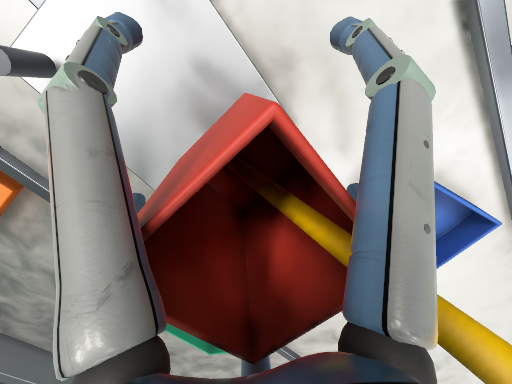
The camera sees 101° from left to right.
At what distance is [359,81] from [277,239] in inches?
6.03

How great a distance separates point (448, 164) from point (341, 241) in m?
0.224

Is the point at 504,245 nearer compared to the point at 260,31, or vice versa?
the point at 260,31

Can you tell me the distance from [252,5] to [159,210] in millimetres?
176

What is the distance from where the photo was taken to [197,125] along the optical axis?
0.179 m

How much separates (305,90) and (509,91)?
0.161 meters

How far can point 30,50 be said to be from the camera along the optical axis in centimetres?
14.7

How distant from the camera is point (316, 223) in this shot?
0.271 ft

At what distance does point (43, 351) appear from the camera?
439 millimetres

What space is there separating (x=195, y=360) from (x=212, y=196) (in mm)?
480

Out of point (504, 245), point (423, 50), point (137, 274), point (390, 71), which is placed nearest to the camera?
point (137, 274)

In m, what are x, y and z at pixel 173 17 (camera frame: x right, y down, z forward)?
(-0.057, -0.121, 0.147)

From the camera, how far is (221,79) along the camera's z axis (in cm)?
16.6

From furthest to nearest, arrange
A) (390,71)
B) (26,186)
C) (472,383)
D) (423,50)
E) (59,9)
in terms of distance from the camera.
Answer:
(472,383) > (26,186) > (423,50) > (59,9) > (390,71)

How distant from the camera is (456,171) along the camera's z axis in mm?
220

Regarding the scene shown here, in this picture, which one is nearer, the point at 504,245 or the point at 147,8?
the point at 147,8

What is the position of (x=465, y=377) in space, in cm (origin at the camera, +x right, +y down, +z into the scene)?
(47.1, 41.7, 47.9)

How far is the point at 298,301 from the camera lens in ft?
0.279

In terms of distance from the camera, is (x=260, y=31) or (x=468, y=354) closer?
(x=468, y=354)

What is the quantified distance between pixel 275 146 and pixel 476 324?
129 millimetres

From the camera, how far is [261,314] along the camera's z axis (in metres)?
0.093

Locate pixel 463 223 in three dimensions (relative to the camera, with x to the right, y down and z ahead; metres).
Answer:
(0.238, 0.036, 0.244)

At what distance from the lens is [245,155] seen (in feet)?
0.511
